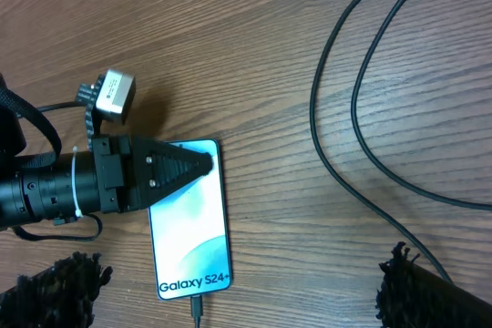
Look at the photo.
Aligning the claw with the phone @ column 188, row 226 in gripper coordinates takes 0.061 metres to the left and 0.123 metres down.
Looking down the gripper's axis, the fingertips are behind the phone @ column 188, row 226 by 0.188 metres.
